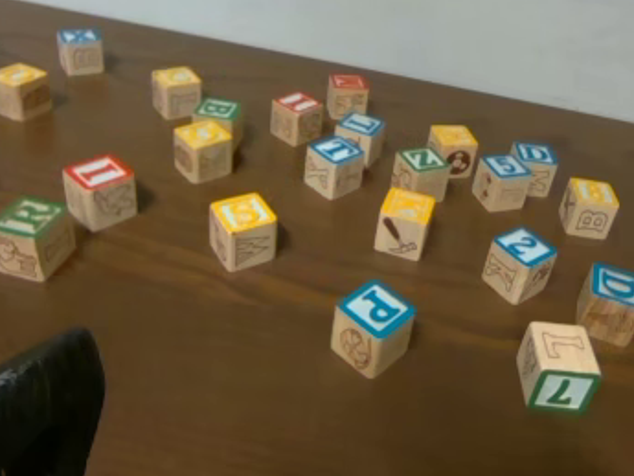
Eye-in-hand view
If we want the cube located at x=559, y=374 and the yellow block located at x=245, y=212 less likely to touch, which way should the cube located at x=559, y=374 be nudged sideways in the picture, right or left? right
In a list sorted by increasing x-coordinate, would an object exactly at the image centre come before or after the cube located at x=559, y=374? before
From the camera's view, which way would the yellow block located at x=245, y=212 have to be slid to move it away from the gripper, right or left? left
